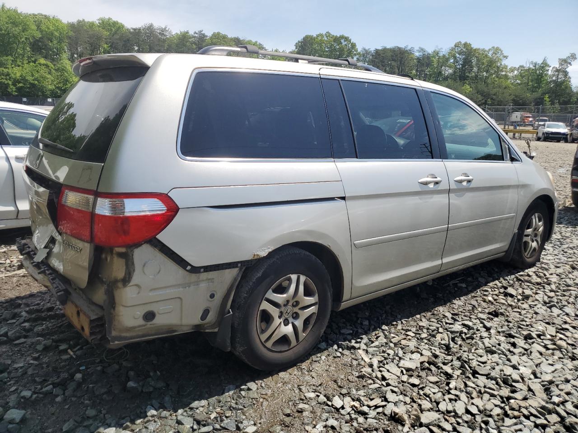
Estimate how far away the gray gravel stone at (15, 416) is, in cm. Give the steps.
Endpoints: (3, 416), (24, 416)
Real span ≈ 11.3 cm
Span in the image = 24 - 3 = 21 px
Focal length ≈ 450 px
Distance from the camera = focal length · real span / span in the image = 450 · 11.3 / 21 = 242.1 cm
